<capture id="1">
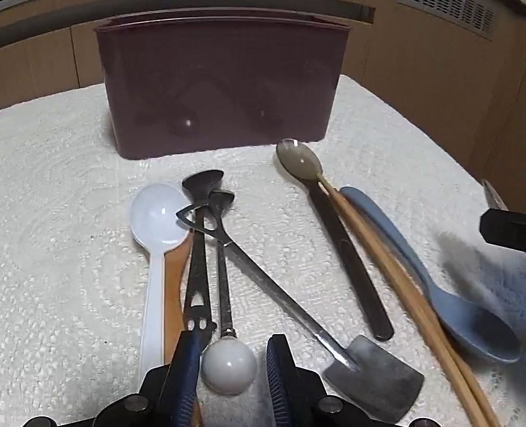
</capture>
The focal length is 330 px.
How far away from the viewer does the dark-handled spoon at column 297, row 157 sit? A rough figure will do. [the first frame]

Roughly 0.23 m.

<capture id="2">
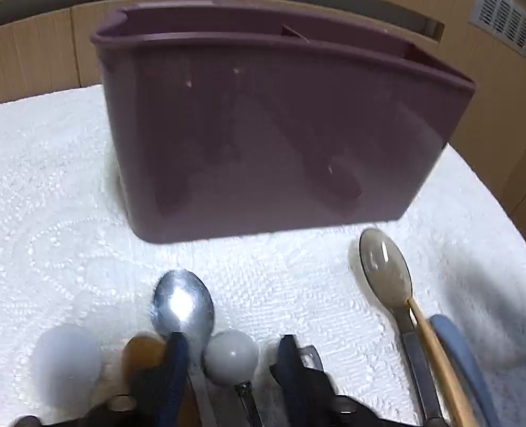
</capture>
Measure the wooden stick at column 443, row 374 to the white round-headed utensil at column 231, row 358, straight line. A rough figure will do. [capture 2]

Roughly 0.11 m.

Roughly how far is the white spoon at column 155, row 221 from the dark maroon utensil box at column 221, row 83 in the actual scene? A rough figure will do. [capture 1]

Roughly 0.11 m.

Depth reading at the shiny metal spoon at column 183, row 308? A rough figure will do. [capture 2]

Roughly 0.13 m.

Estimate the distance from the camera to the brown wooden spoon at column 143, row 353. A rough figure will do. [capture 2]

Roughly 0.11 m.

